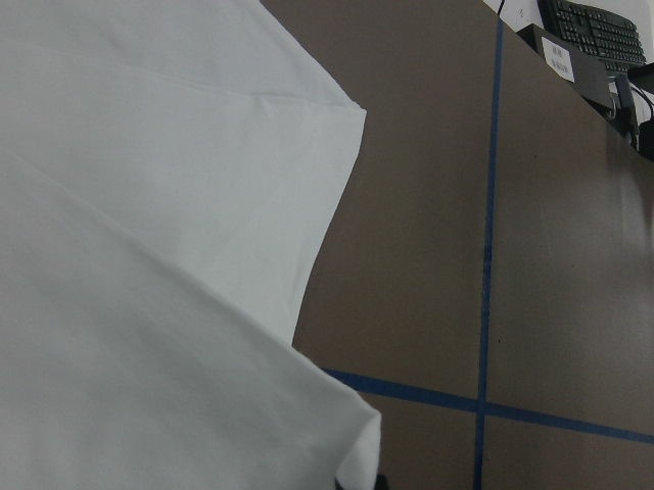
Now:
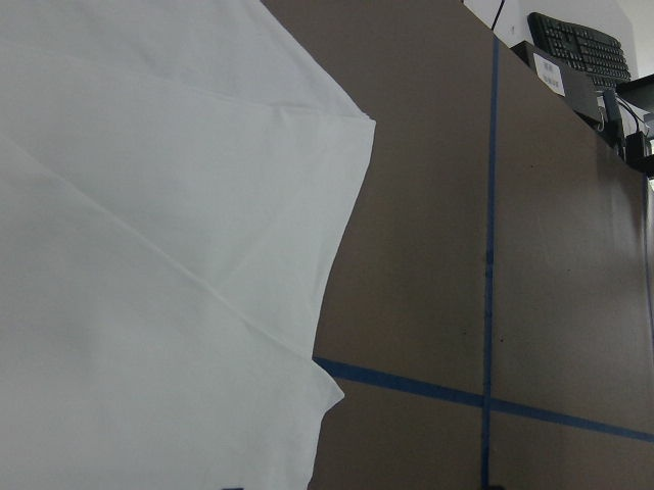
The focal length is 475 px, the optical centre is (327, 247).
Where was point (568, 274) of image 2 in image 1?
[573, 270]
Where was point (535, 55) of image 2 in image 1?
[544, 39]
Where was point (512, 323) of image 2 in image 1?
[511, 322]
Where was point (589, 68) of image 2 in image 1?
[601, 53]
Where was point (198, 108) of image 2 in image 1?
[168, 98]
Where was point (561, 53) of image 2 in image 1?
[572, 37]
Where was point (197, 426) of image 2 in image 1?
[162, 439]
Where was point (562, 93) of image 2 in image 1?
[571, 78]
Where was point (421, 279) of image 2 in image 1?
[413, 278]
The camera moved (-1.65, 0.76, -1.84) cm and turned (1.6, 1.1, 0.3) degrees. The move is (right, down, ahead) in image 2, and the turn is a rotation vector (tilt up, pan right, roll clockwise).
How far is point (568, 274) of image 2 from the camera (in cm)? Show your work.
Match in image 1: (573, 270)
Lens distortion: small
Corrected for the turn = (573, 270) rotated by (-1.6, -1.1, -0.3) degrees = (562, 282)
Shift in y = 282 - 274 = 8 px, too small to triangulate
Depth ≈ 54.0 cm
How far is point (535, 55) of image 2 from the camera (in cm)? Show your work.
Match in image 1: (544, 39)
Lens distortion: small
Corrected for the turn = (544, 39) rotated by (-1.6, -1.1, -0.3) degrees = (530, 55)
Shift in x = 530 - 535 = -5 px, too small to triangulate
Depth ≈ 69.1 cm
